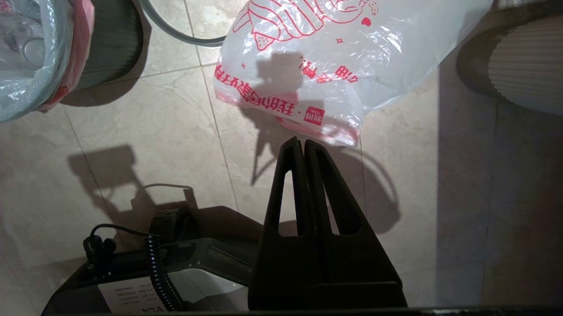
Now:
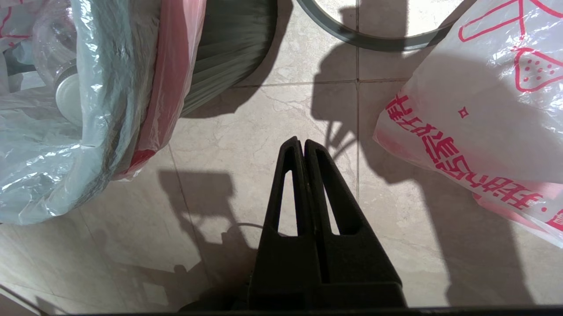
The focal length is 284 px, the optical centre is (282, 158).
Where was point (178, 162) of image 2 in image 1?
[85, 147]
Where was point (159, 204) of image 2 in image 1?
[71, 190]
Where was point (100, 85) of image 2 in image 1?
[56, 38]
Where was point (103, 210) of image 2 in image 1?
[10, 213]
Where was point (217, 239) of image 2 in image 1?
[127, 207]
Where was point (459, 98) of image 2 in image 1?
[240, 59]
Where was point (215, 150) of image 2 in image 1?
[115, 130]
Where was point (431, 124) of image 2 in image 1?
[235, 76]
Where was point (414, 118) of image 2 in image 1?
[227, 75]
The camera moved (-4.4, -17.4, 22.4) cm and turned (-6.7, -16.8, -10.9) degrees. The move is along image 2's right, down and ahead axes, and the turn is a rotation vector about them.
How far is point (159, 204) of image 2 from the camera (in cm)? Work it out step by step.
Same point in image 1: (71, 190)
Lens distortion: small
Without the rotation = (71, 190) rotated by (6.7, 16.8, 10.9) degrees = (180, 127)
Parallax in y = 127 − 204 = -77 px
Pixels from centre = 127 − 158 = -31 px
Depth = (focal length × move down − pixels from centre × move ahead) ÷ parallax = (284 × (-17.4) − (-31) × 22.4) ÷ (-77) = (-4941.6 − (-694.4)) ÷ (-77) = -4247.2 ÷ (-77) = 55.2 cm
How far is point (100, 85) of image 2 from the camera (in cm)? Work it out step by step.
Same point in image 1: (56, 38)
Lens distortion: small
Without the rotation = (56, 38) rotated by (6.7, 16.8, 10.9) degrees = (185, -11)
Parallax in y = -11 − 85 = -96 px
Pixels from centre = -11 − 158 = -169 px
Depth = (focal length × move down − pixels from centre × move ahead) ÷ parallax = (284 × (-17.4) − (-169) × 22.4) ÷ (-96) = (-4941.6 − (-3785.6)) ÷ (-96) = -1156 ÷ (-96) = 12.0 cm
